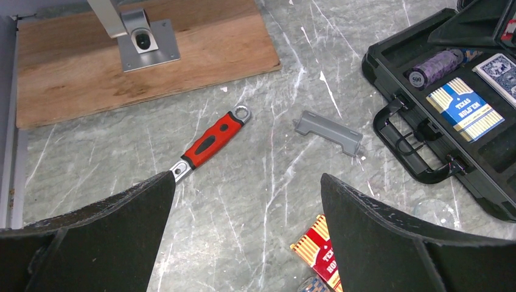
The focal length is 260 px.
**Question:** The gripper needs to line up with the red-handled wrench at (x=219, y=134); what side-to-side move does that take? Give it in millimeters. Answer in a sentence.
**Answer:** The sideways correction needed to align the end effector with the red-handled wrench at (x=219, y=134) is 55 millimeters to the left.

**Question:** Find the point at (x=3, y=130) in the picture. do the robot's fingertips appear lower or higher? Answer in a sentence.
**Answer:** The robot's fingertips are lower in the picture.

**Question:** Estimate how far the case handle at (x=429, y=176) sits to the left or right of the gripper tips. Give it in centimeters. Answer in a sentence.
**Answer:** The side offset from the fingertips to the case handle at (x=429, y=176) works out to 26.2 centimeters to the right.

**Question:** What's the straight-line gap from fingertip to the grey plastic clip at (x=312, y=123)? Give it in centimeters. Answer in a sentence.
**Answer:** From the end effector fingertips to the grey plastic clip at (x=312, y=123) it is 30.4 centimeters.

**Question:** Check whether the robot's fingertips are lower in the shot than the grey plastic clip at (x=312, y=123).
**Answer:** Yes.

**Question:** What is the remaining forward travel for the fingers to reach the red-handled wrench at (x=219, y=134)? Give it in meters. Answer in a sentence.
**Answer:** Along the tool axis, the red-handled wrench at (x=219, y=134) sits beyond the tool tip by 0.194 meters.

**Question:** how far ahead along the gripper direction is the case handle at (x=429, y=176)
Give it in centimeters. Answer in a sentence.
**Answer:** Looking down the gripper's axis, the fingertips are behind the case handle at (x=429, y=176) by 13.4 centimeters.

